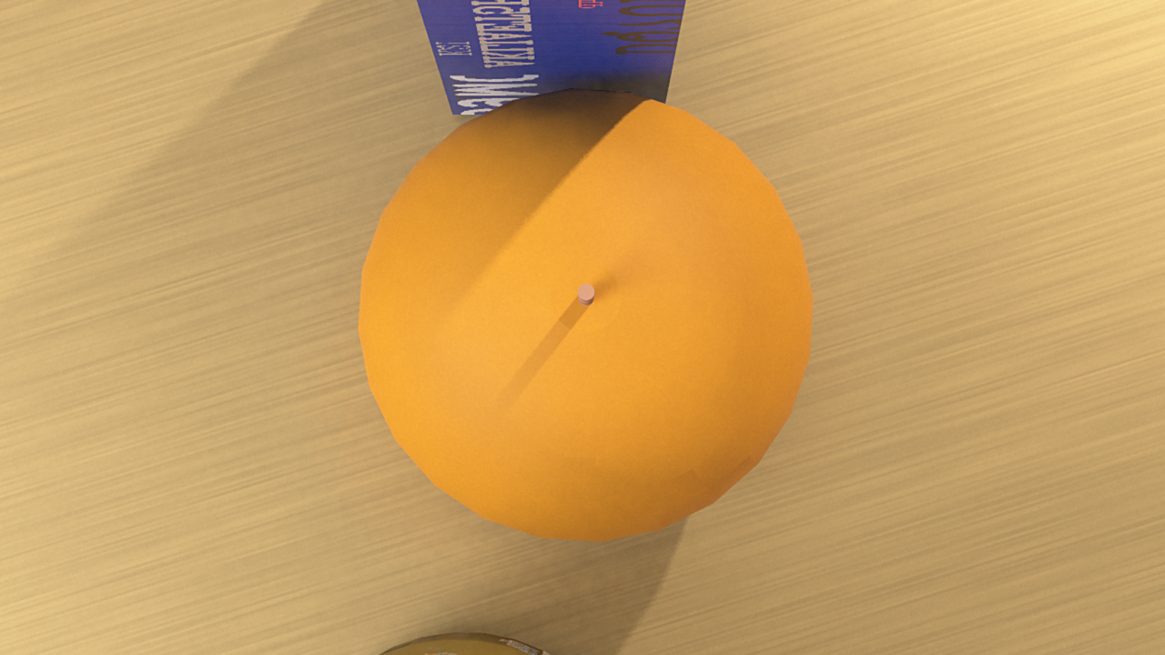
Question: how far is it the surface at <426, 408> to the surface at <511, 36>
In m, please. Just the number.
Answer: 0.061

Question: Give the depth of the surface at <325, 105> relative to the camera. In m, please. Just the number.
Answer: 0.478

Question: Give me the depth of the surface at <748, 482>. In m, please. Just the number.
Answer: 0.473

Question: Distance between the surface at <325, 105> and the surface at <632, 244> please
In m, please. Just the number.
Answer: 0.094

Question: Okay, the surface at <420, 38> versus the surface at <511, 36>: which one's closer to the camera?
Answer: surface at <511, 36>

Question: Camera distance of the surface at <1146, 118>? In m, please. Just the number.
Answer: 0.478

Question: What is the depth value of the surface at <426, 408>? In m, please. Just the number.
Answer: 0.417

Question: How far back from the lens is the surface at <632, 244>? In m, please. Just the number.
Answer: 0.407

